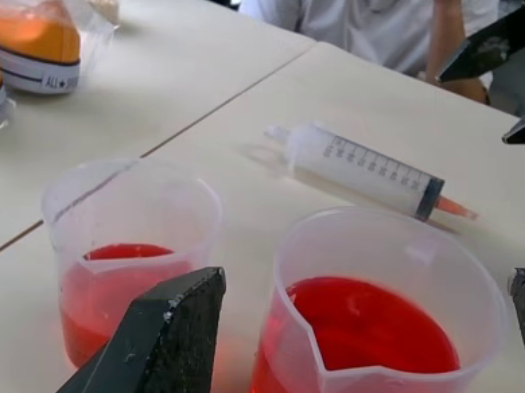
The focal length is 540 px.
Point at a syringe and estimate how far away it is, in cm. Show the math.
Location: (321, 152)
Edge pixels: (364, 194), (379, 154)
Size in the image = √((379 - 364)² + (194 - 154)²) = 43 px
Actual size ≈ 3.6 cm
Distance from the camera = focal length × actual size / size in the image = 540 × 3.6 / 43 = 45.2 cm
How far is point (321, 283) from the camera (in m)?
0.252
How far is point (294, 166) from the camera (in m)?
0.461
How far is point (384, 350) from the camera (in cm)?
25.3
